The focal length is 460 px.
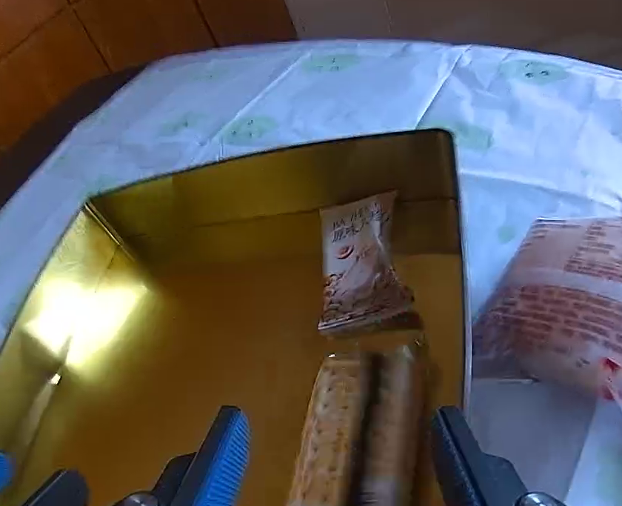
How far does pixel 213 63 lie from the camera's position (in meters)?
0.585

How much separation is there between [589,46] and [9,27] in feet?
5.139

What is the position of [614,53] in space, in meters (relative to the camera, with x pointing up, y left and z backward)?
(0.585, -0.831, -0.980)

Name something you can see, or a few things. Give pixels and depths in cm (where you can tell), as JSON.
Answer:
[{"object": "large clear bag", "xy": [593, 303]}, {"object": "cracker pack", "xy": [356, 473], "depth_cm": 15.8}, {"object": "desk", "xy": [556, 132], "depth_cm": 27.7}]

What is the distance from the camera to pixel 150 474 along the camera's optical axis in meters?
0.213

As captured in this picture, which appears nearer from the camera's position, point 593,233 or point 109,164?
point 593,233

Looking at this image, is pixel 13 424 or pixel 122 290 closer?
pixel 13 424

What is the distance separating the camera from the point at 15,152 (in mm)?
760

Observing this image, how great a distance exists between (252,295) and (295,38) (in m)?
1.704

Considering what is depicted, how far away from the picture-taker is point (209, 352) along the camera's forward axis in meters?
0.253

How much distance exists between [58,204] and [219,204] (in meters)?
0.294

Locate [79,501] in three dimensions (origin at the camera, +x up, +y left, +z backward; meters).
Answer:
(-0.093, 0.092, -0.140)

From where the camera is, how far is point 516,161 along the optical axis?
27.1cm

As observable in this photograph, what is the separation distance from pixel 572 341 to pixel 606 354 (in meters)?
0.014

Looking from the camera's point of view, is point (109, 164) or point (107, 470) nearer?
point (107, 470)

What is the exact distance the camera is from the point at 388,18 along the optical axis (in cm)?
141.0

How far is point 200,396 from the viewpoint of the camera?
236mm

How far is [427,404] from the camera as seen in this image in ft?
0.610
